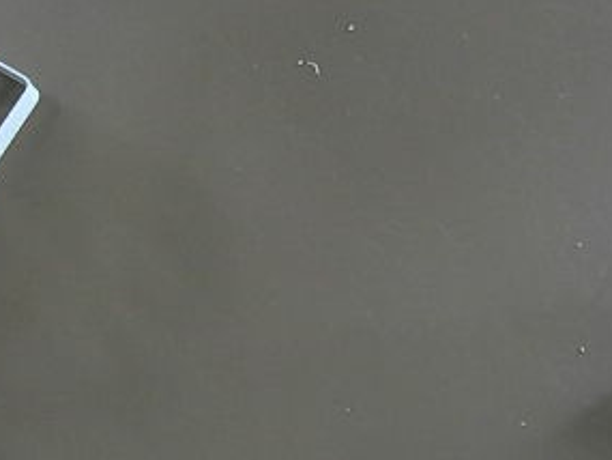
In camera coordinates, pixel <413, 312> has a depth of 44 centimeters.
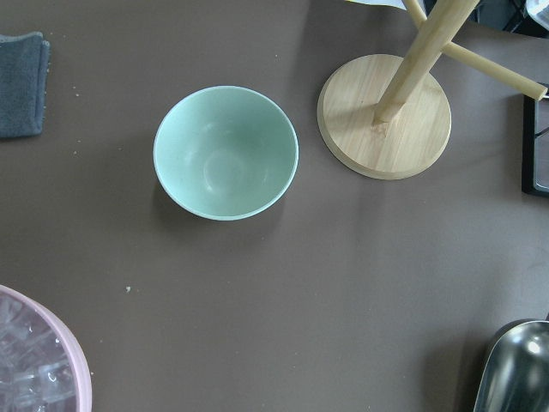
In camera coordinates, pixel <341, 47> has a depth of 47 centimeters.
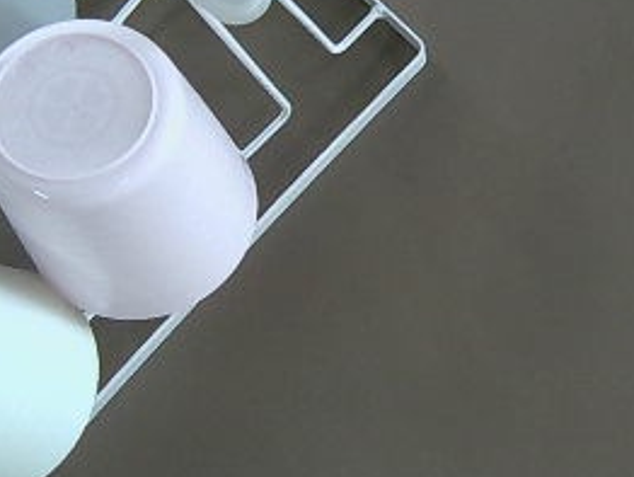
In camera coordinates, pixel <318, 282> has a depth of 46 centimeters.
